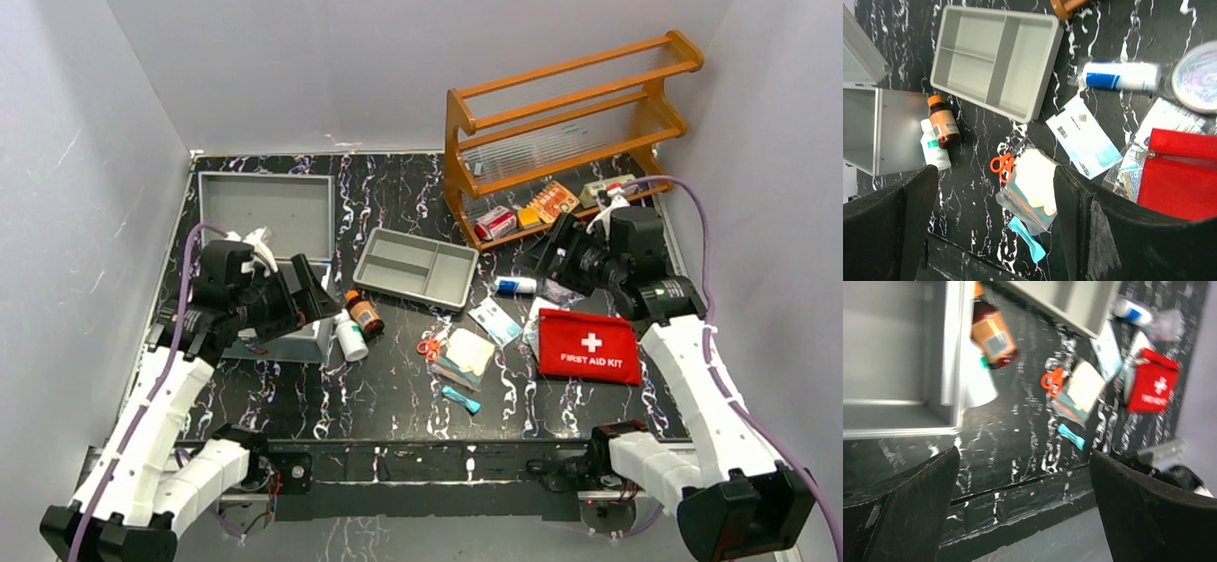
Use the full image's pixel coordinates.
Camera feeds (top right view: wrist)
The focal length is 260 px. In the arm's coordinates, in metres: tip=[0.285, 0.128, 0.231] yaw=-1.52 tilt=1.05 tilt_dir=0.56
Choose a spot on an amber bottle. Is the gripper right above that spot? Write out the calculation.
Amber bottle: at (942, 119)
Spot straight below the gripper: (1110, 151)
Offset right in the image ≈ -0.278 m
Offset up in the image ≈ 0.047 m
Image right, in the arm's axes = (cos(yaw), sin(yaw)) = (cos(-1.52), sin(-1.52)) = (0.051, -0.999)
Image up, in the arm's axes = (-sin(yaw), cos(yaw)) = (0.999, 0.051)
Move = offset right × image right + offset up × image up = -0.278 × (0.051, -0.999) + 0.047 × (0.999, 0.051) = (0.033, 0.280) m
Target = tip + move = (0.285, 0.128) + (0.033, 0.280) = (0.318, 0.408) m
Length of the move = √(0.033² + 0.280²) = 0.282 m
Lined up (within 0.02 m)? 0.282 ≥ 0.02, so no
